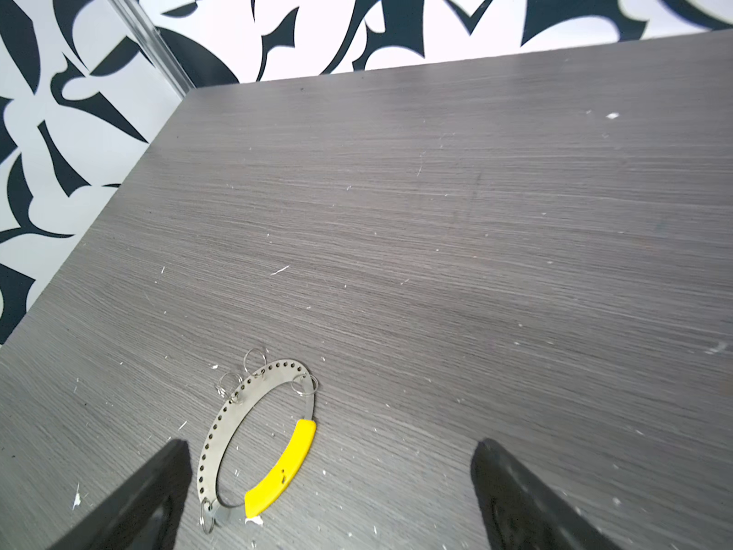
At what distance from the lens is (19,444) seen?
31.9 cm

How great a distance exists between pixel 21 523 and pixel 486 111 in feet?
2.13

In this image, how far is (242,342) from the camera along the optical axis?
30.8cm

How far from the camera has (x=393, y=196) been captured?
34.8cm

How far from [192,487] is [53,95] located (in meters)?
0.64

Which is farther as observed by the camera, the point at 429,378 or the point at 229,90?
the point at 229,90

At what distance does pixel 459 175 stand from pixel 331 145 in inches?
7.04

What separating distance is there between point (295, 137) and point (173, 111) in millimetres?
359

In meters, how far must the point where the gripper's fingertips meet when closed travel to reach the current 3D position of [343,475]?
0.17

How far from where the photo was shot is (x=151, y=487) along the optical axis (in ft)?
0.22

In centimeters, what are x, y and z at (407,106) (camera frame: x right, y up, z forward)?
(4.9, 20.8, 41.6)

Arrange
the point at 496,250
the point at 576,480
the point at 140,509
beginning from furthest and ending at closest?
1. the point at 496,250
2. the point at 576,480
3. the point at 140,509

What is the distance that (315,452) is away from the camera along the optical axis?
0.803ft

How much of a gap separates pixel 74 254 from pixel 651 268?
73.3 cm

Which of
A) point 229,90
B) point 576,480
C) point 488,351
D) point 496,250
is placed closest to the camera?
point 576,480

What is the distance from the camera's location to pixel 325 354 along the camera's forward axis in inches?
11.07

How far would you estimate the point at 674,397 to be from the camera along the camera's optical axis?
0.21m

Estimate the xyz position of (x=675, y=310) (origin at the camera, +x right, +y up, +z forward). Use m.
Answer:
(0.209, -0.023, 0.237)

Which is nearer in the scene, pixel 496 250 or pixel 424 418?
pixel 424 418

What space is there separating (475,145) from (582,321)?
0.20 meters

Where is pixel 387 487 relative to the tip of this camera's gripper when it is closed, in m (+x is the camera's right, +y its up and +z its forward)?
(0.026, -0.092, 0.131)

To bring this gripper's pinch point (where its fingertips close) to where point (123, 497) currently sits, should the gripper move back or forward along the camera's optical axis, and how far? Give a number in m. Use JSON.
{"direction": "back", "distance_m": 0.031}

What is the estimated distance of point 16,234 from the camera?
45.5 centimetres

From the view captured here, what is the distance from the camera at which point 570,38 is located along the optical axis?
15.92 inches

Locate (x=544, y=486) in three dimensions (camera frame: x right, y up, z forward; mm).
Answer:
(41, -46, 77)

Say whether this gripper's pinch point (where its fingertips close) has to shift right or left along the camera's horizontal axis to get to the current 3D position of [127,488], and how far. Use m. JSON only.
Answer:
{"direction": "left", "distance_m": 0.043}

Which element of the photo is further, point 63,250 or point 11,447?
point 63,250
